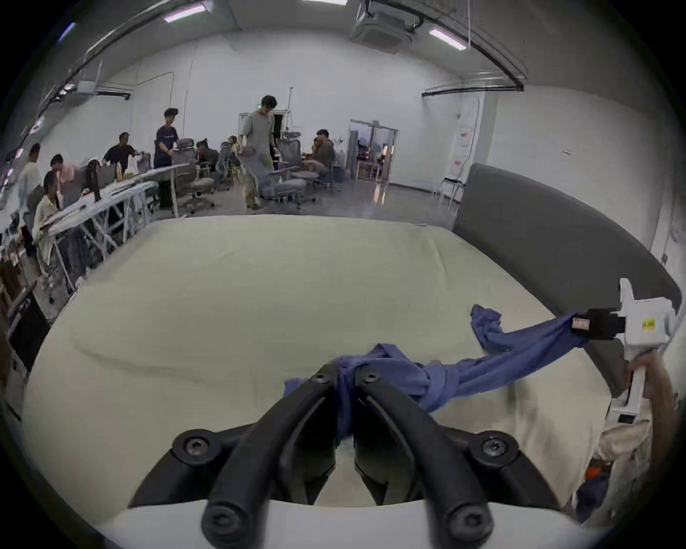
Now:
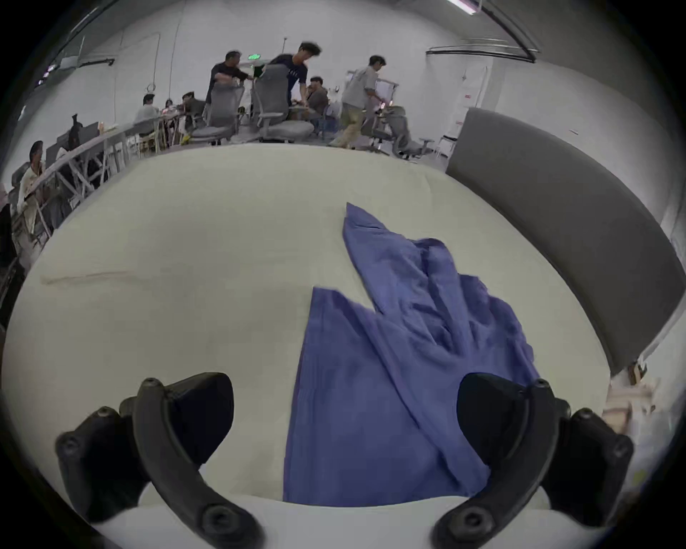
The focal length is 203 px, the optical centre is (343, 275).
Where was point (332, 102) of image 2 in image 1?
[338, 152]
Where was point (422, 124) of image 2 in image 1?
[423, 168]
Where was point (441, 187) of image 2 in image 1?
[452, 258]
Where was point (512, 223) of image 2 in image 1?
[516, 278]
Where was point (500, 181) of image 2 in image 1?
[503, 238]
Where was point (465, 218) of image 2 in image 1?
[473, 290]
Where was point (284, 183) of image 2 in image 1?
[316, 275]
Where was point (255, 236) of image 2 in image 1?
[307, 342]
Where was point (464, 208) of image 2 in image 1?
[472, 276]
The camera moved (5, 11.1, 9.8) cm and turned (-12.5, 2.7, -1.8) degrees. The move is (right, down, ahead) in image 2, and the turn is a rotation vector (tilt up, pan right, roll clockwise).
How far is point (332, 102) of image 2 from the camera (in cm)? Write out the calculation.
Same point in image 1: (338, 152)
Lens distortion: too large to triangulate
Depth by eye ≈ 465.6 cm
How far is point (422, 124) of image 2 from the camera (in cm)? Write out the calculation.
Same point in image 1: (423, 168)
Lens distortion: too large to triangulate
Depth by eye ≈ 567.3 cm
